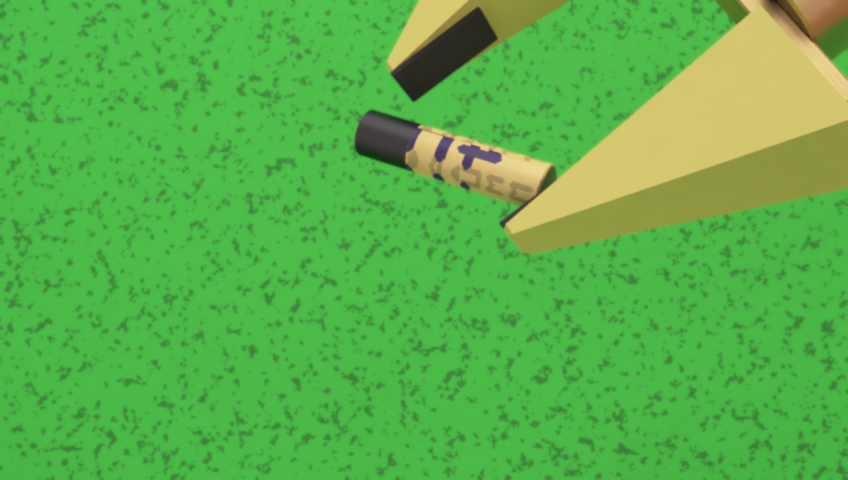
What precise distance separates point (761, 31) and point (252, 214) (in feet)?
0.885

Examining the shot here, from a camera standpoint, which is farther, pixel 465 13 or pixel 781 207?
pixel 781 207

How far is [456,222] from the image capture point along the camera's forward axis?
50.5cm

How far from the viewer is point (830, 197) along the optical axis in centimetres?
50.7

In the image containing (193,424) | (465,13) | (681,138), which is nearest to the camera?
(681,138)

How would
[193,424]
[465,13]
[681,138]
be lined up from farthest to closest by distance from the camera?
1. [193,424]
2. [465,13]
3. [681,138]

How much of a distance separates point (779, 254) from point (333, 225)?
160 millimetres

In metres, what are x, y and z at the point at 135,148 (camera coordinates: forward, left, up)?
(0.509, 0.104, 0.033)

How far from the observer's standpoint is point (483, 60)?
51.3 cm

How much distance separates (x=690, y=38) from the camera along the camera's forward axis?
51.4cm

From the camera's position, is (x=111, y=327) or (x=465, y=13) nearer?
(x=465, y=13)

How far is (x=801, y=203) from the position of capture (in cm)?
50.7

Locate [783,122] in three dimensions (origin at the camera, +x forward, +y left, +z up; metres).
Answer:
(0.264, -0.068, 0.022)

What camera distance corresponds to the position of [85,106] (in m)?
0.510

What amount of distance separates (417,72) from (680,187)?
66 mm

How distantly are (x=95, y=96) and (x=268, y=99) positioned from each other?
0.206 ft

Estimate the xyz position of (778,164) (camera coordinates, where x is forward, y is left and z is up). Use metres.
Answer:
(0.275, -0.069, 0.015)

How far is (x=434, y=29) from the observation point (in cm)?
30.1

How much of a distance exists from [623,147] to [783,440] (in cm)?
25.1

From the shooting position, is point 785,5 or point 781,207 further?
point 781,207

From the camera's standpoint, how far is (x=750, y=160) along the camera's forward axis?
0.886 ft

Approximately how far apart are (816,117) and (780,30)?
0.061 ft

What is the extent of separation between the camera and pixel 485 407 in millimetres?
497
